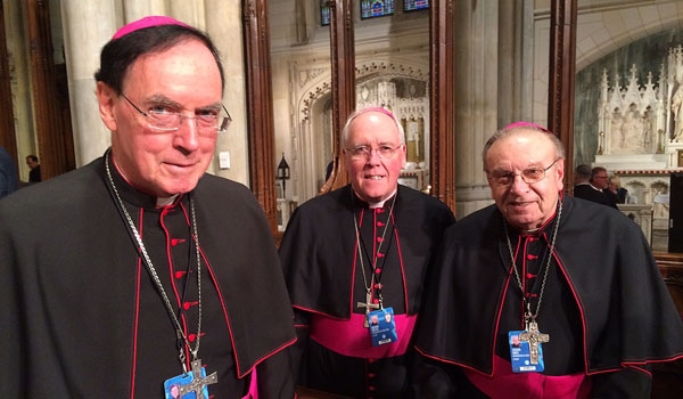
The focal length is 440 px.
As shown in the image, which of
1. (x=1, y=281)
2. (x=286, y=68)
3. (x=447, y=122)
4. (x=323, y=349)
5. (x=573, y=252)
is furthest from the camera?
(x=286, y=68)

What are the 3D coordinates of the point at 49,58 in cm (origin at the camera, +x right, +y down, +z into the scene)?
(-382, -184, 572)

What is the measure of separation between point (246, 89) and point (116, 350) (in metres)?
3.86

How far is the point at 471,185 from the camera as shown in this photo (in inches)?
250

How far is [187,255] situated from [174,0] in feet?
12.1

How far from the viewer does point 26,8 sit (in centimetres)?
561

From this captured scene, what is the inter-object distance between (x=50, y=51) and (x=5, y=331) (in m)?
6.01

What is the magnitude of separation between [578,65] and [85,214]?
921 cm

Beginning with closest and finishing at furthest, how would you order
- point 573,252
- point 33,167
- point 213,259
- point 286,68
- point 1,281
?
point 1,281, point 213,259, point 573,252, point 33,167, point 286,68

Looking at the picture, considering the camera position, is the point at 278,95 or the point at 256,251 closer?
the point at 256,251

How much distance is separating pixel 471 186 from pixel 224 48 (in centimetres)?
386

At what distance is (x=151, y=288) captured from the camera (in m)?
1.28

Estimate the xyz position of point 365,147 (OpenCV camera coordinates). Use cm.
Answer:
(12, -25, 213)

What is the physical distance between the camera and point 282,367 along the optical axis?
5.37 ft

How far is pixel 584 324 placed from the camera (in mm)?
1637

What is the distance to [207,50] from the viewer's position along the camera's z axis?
1.21 meters

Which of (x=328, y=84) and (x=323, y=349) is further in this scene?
(x=328, y=84)

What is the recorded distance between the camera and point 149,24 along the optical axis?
118cm

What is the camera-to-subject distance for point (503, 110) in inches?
294

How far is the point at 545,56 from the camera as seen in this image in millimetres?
7852

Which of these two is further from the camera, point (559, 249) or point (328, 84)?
point (328, 84)

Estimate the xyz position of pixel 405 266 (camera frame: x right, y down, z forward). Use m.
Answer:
(0.32, 0.33, 2.19)

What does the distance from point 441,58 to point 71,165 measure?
512 cm
